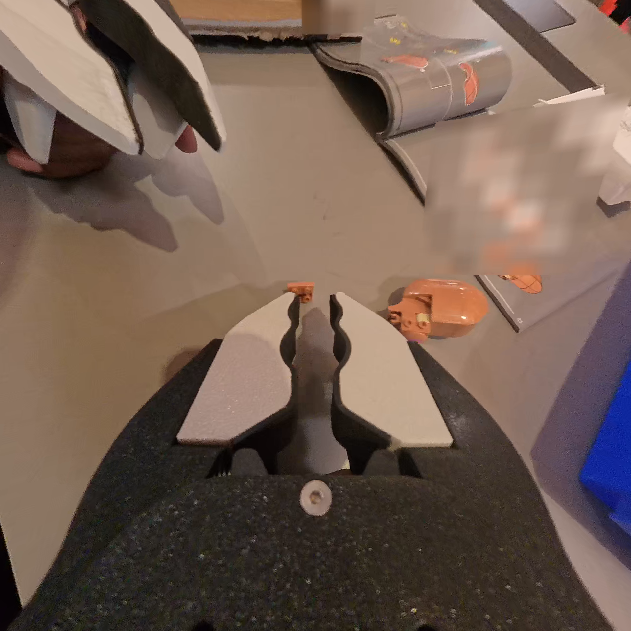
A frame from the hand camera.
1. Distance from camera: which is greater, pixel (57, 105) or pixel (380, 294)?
Pixel (380, 294).
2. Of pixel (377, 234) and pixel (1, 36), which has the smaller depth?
Pixel (1, 36).
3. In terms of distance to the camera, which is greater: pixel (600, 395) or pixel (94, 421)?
Pixel (600, 395).
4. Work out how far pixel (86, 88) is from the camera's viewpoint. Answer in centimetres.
8.3 centimetres.
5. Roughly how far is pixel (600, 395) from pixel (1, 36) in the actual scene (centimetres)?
33.3 centimetres.
